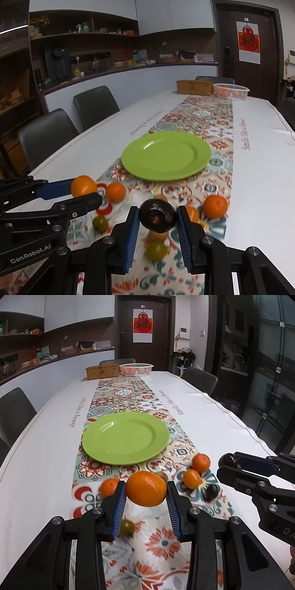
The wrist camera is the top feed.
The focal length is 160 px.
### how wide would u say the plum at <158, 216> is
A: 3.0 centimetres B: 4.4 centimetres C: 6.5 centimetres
A: 3.0 centimetres

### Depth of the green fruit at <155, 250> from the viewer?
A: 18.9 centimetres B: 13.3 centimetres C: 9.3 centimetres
A: 18.9 centimetres

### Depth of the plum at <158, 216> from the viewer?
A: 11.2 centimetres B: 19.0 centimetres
A: 11.2 centimetres

